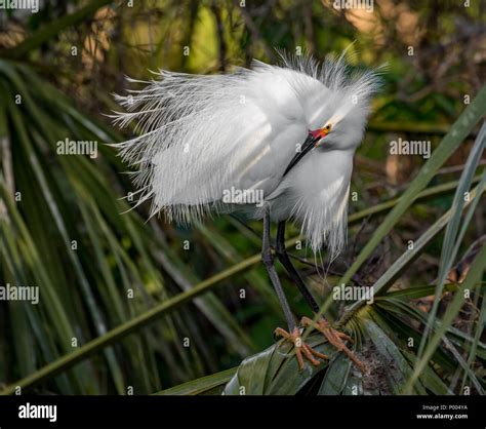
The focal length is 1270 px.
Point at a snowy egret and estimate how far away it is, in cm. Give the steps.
Pixel: (255, 155)
Edges: (132, 81), (345, 226)
Size in the image = √((345 − 132)² + (226 − 81)²) = 258 px
Physical size ≈ 30.0 cm
Distance from the camera = focal length × physical size ÷ size in the image = 1270 × 30.0 ÷ 258 = 147.7 cm
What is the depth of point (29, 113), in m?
1.69
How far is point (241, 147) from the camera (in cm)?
147.0
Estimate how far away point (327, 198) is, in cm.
149.2
